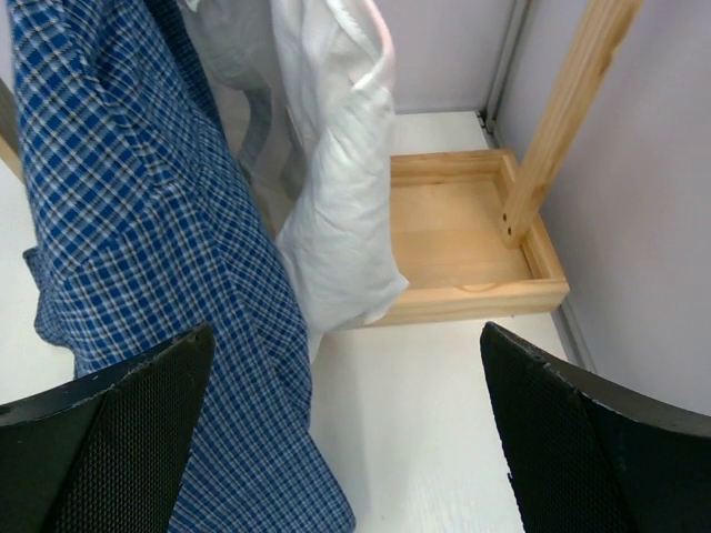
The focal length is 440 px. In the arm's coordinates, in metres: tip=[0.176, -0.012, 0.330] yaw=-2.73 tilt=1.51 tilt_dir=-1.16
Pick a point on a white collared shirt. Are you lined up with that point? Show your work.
White collared shirt: pixel (334, 167)
Where the gripper would land if lowered straight down: (353, 495)
Error right in the image ≈ -0.006 m
Error up in the image ≈ 0.090 m
Image right, in the arm's axes = (cos(yaw), sin(yaw)) = (cos(-2.73), sin(-2.73)) = (-0.916, -0.400)
Image up, in the arm's axes = (-sin(yaw), cos(yaw)) = (0.400, -0.916)
Move = error right · image right + error up · image up = -0.006 · (-0.916, -0.400) + 0.090 · (0.400, -0.916) = (0.041, -0.080) m
New position = tip + move = (0.176, -0.012) + (0.041, -0.080) = (0.217, -0.092) m
Length of the move = √(0.041² + (-0.080)²) = 0.090 m
Lined up (within 0.02 m)? 0.090 ≥ 0.02, so no
